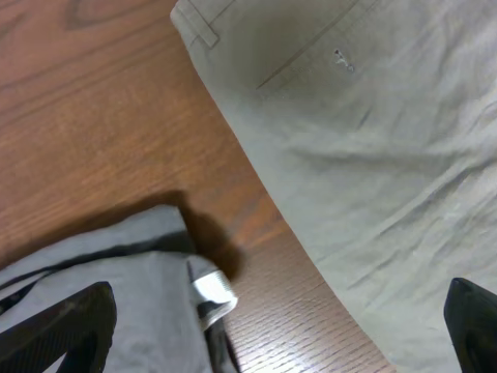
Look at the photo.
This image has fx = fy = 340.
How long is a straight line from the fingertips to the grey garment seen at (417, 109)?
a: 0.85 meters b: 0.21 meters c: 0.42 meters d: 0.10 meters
b
